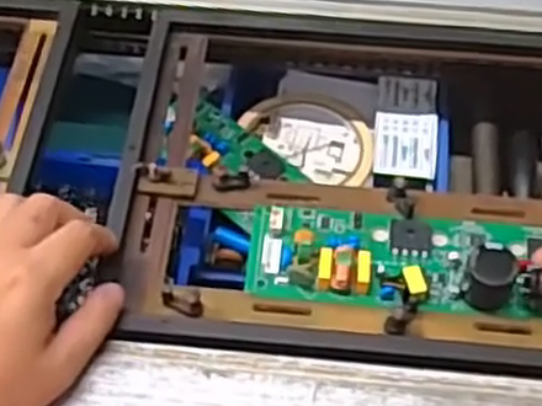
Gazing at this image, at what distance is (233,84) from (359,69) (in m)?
0.09

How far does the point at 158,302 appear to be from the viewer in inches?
18.14

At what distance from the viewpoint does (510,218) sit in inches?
19.33

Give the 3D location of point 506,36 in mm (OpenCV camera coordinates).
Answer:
(148, -104, 586)

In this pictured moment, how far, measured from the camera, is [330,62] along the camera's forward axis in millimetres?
613

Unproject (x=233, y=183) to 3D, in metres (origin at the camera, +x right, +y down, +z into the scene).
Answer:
(-0.020, -0.010, 0.504)

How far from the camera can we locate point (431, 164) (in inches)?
23.64

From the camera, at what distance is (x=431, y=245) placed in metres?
0.48

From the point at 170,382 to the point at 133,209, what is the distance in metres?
0.11

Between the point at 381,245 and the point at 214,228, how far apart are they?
134mm

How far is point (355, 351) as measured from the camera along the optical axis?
44.5 centimetres

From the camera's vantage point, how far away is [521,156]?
1.933ft

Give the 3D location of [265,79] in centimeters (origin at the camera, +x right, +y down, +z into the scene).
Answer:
(-0.4, -8.9, 67.3)

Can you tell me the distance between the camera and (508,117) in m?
0.65

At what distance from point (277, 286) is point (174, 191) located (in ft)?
0.27

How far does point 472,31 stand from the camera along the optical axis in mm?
592
